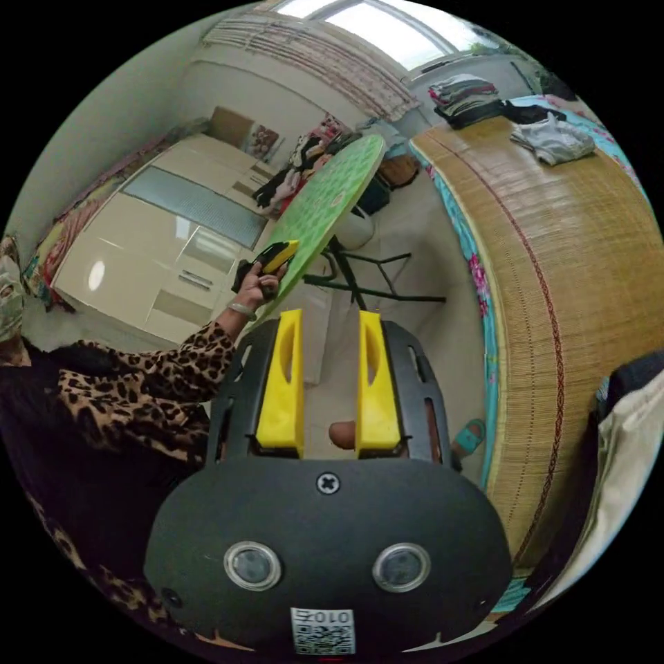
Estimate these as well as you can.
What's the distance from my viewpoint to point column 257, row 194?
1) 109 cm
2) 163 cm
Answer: 2) 163 cm
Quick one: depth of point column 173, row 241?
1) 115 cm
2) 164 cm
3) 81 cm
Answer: 1) 115 cm
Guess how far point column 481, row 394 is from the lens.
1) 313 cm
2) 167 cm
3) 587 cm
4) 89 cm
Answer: 4) 89 cm
